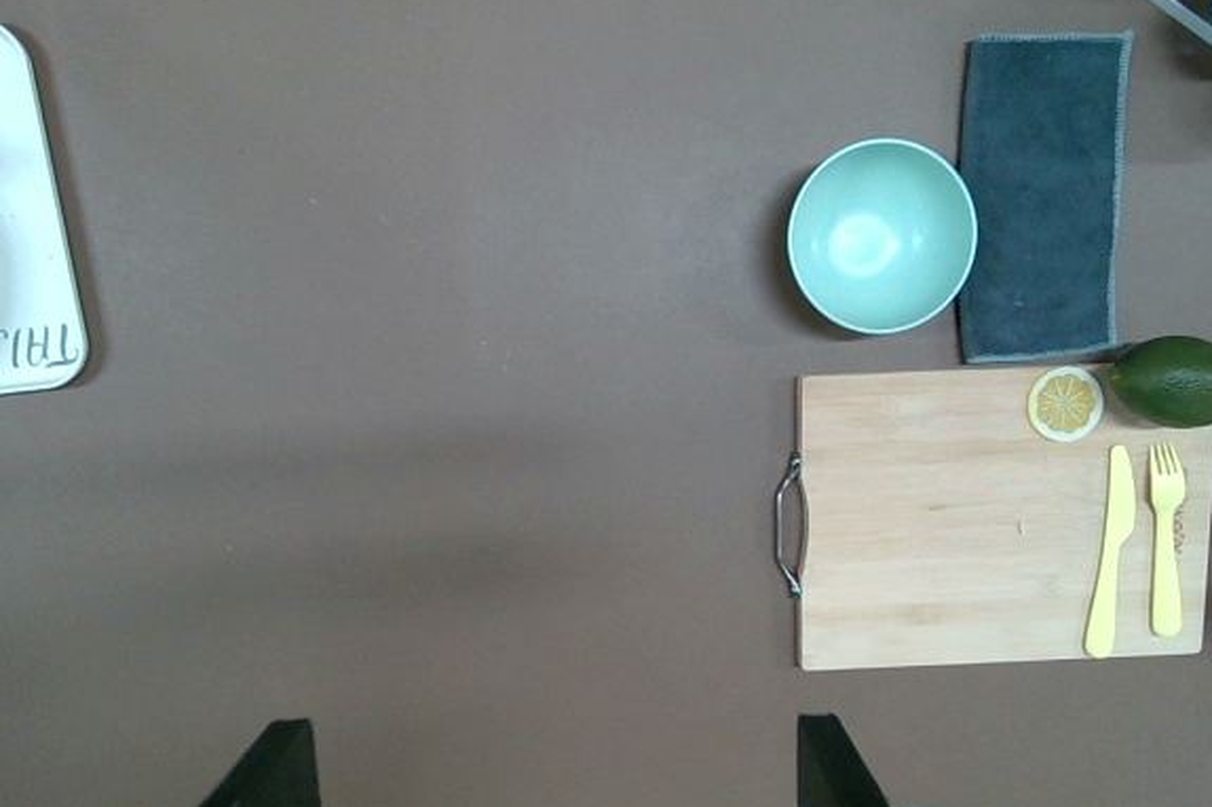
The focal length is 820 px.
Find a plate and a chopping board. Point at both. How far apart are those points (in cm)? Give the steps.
Plate: at (9, 334), depth ≈ 61.1 cm
Chopping board: at (953, 522), depth ≈ 63.8 cm
Gap across the image ≈ 73.7 cm
Depth gap = 63.8 - 61.1 = 2.7 cm
Straight-line distance = √(gap across the image² + depth gap²) = √(73.7² + 2.7²) = 73.7 cm
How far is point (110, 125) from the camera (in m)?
0.595
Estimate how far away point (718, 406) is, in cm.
63.2
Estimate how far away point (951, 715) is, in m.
0.669
